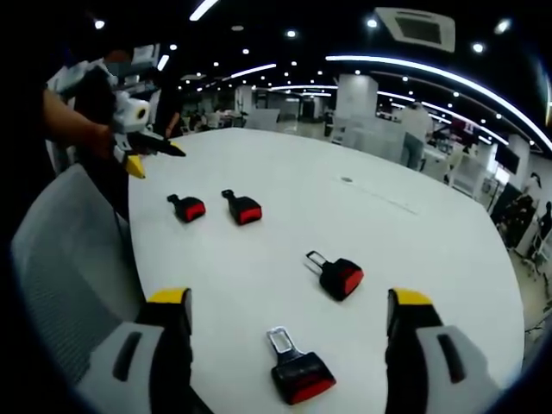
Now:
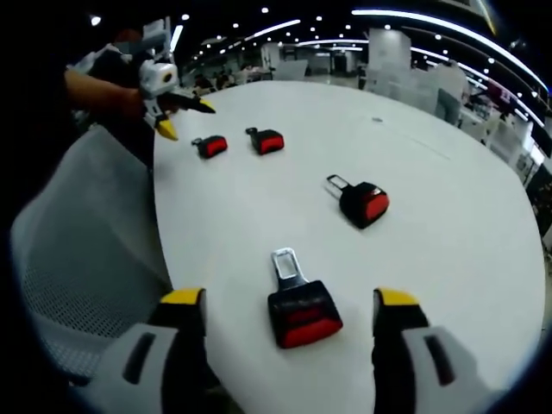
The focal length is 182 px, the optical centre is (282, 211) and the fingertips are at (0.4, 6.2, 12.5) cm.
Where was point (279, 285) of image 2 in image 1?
[277, 358]
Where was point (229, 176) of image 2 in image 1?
[211, 247]
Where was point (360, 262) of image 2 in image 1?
[342, 331]
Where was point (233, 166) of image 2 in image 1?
[213, 235]
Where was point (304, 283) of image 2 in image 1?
[300, 355]
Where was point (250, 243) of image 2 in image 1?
[243, 322]
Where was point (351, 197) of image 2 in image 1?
[330, 276]
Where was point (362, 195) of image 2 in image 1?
[341, 272]
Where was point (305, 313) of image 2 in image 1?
[307, 378]
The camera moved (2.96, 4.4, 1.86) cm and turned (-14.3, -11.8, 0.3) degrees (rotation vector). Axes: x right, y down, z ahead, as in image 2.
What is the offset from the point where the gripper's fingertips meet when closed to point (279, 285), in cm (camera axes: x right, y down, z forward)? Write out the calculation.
Match in image 1: (277, 358)
Lens distortion: large, but it has little effect on this depth
Without the rotation = (277, 358) rotated by (14.3, 11.8, -0.3) degrees = (314, 296)
Disparity in x = 314 - 279 = 35 px
Pixels from centre = 314 - 282 = 32 px
Depth = (focal length × move right - pixels from centre × move ahead) / disparity = (182 × 2.96 - 32 × 1.86) / 35 = (538.72 - 59.52) / 35 = 479.2 / 35 = 13.7 cm
Right of the camera ≈ -0.3 cm
Down from the camera ≈ 5.9 cm
Offset = (right, down, depth) - fingertips = (-0.3, 5.9, 13.7) - (0.4, 6.2, 12.5) = (-0.7, -0.3, 1.2) cm
Would closing now pinch that exact spot? maybe
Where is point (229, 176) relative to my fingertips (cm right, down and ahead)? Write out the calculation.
Match in image 1: (211, 247)
Lens distortion: too large to triangulate
Depth ≈ 28.3 cm
Right of the camera ≈ -8.5 cm
Down from the camera ≈ -5.7 cm
Offset = (right, down, depth) - fingertips = (-8.5, -5.7, 28.3) - (0.4, 6.2, 12.5) = (-8.9, -11.9, 15.8) cm
Would closing now pinch that exact spot? no
